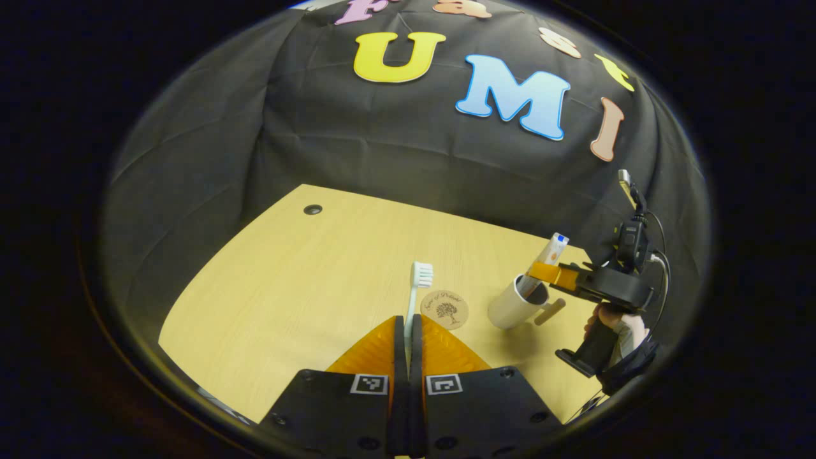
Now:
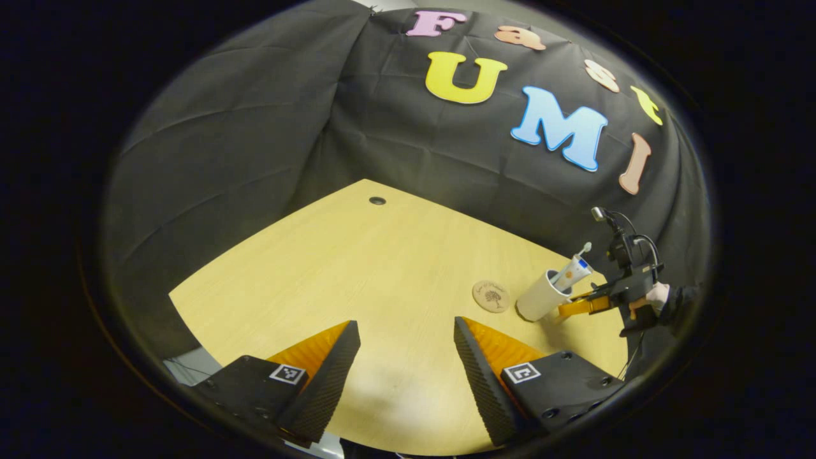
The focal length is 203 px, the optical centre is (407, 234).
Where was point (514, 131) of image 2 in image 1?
[459, 104]
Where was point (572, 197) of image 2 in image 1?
[537, 171]
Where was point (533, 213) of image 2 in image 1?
[495, 194]
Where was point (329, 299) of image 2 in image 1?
[269, 338]
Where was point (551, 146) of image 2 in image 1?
[505, 117]
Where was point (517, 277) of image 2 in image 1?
[478, 279]
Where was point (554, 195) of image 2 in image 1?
[516, 171]
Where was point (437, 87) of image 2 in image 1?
[366, 70]
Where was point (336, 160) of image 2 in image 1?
[276, 167]
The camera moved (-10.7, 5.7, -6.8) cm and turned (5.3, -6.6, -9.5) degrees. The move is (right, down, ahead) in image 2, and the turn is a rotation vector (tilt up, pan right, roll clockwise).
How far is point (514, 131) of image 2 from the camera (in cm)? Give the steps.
In image 1: (459, 104)
Lens distortion: too large to triangulate
Depth ≈ 65.4 cm
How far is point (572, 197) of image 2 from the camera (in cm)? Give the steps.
In image 1: (537, 171)
Lens distortion: too large to triangulate
Depth ≈ 64.0 cm
